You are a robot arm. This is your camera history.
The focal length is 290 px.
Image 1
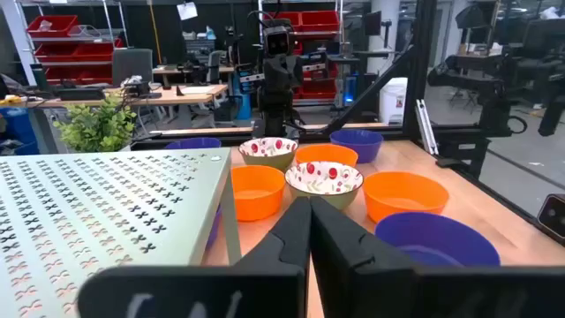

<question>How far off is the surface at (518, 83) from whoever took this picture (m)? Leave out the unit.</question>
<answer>0.71</answer>
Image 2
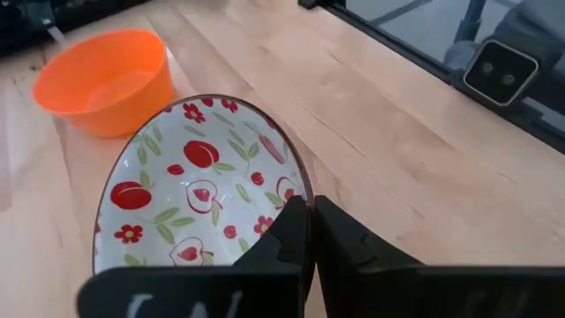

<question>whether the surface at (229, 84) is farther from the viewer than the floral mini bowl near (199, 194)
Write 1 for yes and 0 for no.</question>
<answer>1</answer>
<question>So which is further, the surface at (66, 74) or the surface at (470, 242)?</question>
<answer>surface at (66, 74)</answer>
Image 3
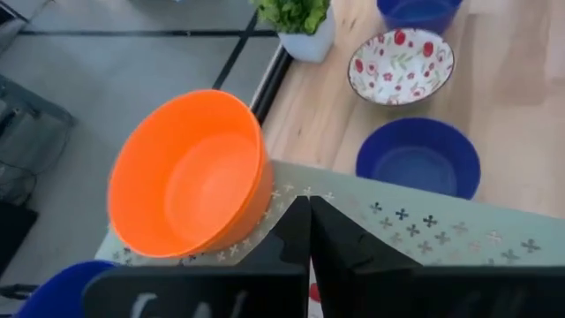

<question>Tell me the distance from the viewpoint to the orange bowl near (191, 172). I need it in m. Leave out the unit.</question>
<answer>0.24</answer>
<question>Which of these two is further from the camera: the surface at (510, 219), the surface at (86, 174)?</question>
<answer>surface at (86, 174)</answer>
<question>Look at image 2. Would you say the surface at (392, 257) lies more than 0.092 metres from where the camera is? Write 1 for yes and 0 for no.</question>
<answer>0</answer>
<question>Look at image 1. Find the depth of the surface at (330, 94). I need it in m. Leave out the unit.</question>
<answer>4.54</answer>
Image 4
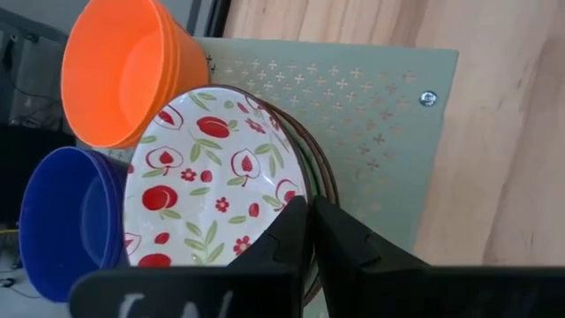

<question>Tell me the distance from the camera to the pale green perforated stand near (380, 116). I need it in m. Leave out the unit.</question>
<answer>0.18</answer>
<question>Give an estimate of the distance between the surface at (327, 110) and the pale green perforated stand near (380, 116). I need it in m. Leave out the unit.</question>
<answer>0.04</answer>
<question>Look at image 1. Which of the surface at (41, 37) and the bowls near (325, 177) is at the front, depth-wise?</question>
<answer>bowls near (325, 177)</answer>
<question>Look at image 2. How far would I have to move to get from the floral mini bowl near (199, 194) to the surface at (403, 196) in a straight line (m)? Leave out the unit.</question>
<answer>0.14</answer>
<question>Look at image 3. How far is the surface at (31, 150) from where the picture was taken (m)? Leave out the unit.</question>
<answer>2.31</answer>
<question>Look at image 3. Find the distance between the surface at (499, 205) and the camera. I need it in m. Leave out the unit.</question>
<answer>0.29</answer>
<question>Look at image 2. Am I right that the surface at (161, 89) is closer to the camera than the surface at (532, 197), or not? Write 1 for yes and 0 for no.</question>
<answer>0</answer>
